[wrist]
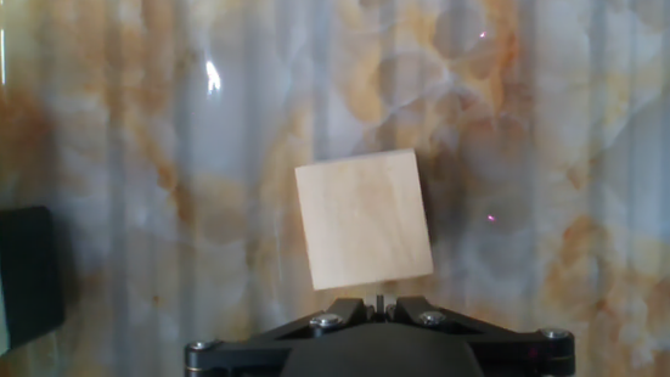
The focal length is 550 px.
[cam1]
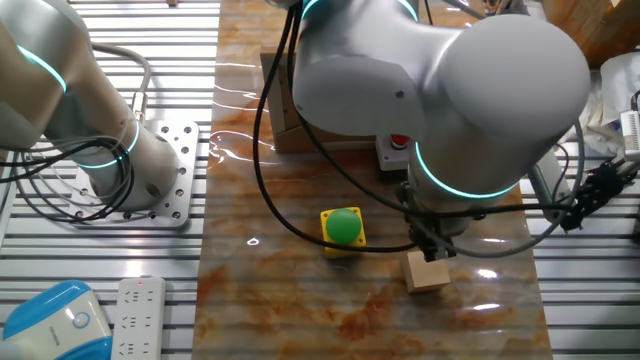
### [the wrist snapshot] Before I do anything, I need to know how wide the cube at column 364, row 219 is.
5.8 cm.

